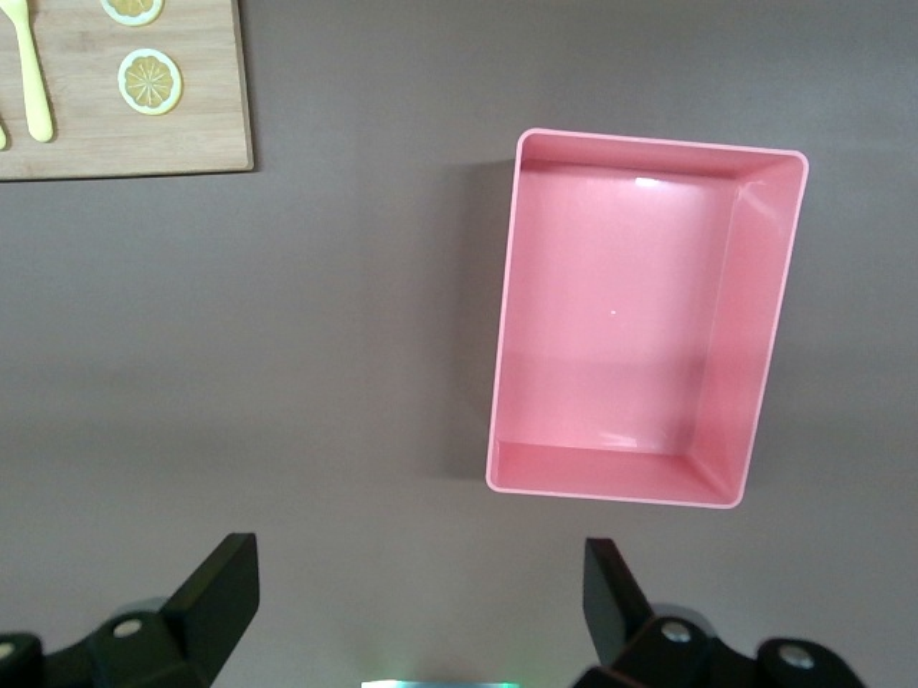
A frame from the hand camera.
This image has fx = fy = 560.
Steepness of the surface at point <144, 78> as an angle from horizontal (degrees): 0
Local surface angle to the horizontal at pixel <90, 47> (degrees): 0
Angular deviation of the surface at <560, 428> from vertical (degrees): 90
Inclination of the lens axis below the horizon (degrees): 78
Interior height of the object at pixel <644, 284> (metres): 0.097
